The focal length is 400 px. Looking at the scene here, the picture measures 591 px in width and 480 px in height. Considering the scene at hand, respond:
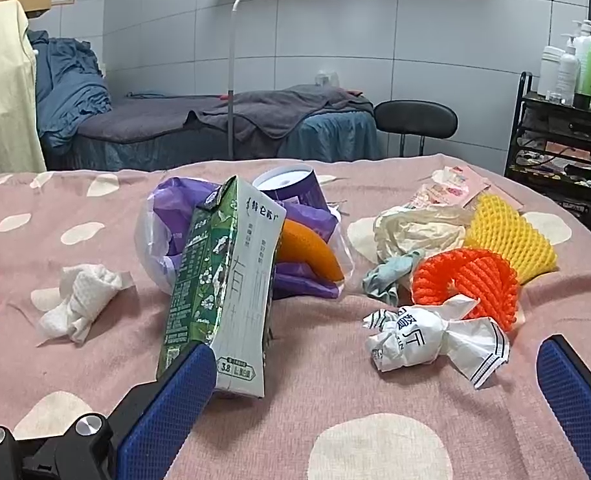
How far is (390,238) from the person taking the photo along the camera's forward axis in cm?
37.9

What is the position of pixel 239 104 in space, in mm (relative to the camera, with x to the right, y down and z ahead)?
(-181, -407, 1162)

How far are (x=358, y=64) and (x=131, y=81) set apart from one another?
68.84 inches

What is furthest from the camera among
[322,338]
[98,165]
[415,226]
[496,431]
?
[98,165]

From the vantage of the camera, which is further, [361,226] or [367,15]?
[367,15]

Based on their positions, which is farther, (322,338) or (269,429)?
(322,338)

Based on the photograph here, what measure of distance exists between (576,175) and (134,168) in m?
1.40

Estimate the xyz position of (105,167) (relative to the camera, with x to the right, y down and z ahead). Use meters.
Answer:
(-0.807, -0.288, 1.510)

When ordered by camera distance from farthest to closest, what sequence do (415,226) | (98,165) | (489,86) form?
1. (98,165)
2. (489,86)
3. (415,226)

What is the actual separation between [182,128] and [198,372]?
116.8cm

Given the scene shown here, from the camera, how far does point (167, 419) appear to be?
88mm

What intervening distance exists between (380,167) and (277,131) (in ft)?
1.75

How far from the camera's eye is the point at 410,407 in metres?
0.19

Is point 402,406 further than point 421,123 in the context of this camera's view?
No

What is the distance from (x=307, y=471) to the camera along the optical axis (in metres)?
0.17

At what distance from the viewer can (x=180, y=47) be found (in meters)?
2.08

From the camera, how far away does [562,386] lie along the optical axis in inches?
3.24

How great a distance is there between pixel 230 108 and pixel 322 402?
96.4 centimetres

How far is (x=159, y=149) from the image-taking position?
1.27m

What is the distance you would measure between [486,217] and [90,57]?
8.982ft

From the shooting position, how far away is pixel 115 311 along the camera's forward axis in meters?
0.30

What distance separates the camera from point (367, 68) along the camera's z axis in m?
1.50

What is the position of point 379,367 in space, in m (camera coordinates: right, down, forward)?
(0.047, 0.074, 0.220)
